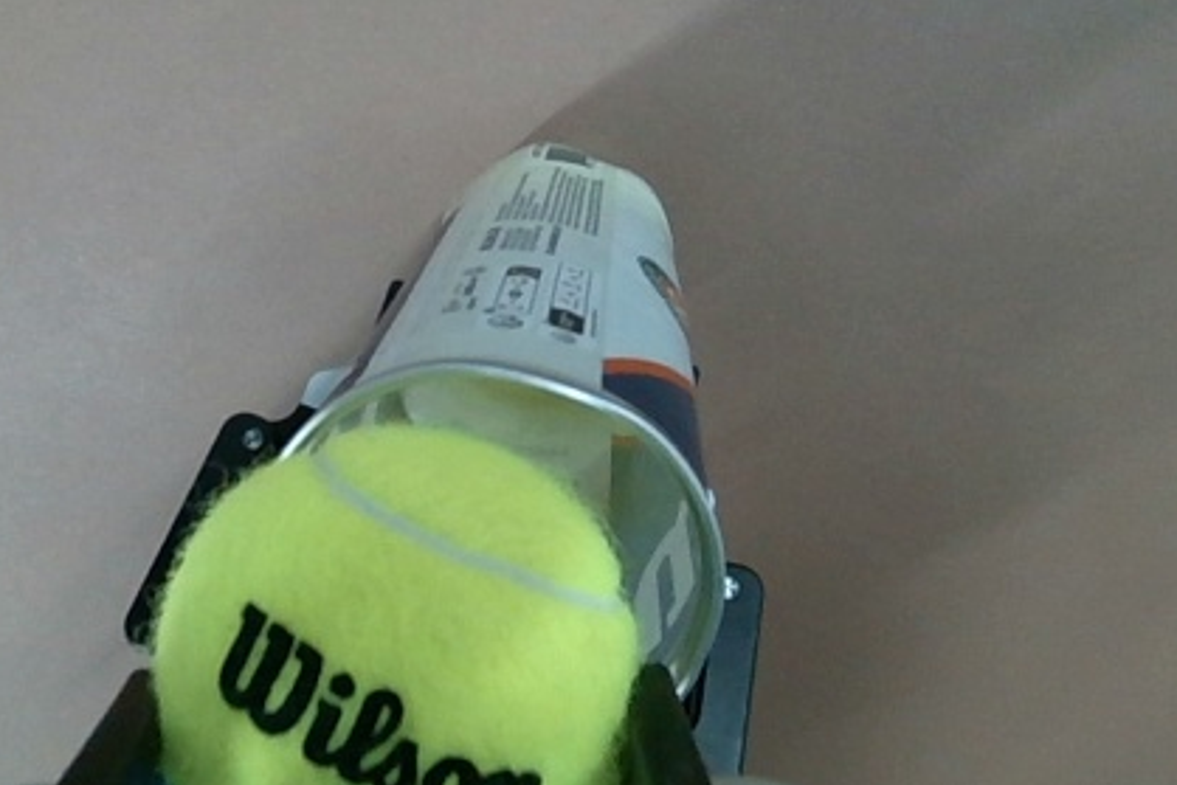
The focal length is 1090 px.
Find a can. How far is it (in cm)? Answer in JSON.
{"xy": [536, 336], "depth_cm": 18.4}
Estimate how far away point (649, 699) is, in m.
0.141
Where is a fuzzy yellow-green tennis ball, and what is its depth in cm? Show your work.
Position in the image: (398, 645)
Endpoints: (159, 692), (626, 692)
Span in pixels = 626 - 159 = 467 px
True span ≈ 5.8 cm
Distance = focal length × true span / span in pixels = 1090 × 5.8 / 467 = 13.5 cm
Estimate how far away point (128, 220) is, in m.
0.380
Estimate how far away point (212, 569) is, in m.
0.133
